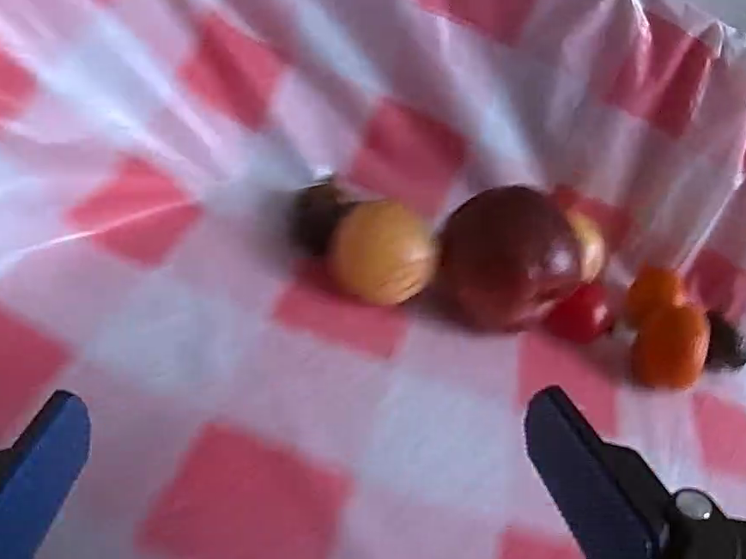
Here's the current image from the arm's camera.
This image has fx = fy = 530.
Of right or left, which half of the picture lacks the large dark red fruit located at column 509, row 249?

left

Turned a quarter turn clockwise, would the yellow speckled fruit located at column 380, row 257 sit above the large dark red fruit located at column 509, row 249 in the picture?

yes

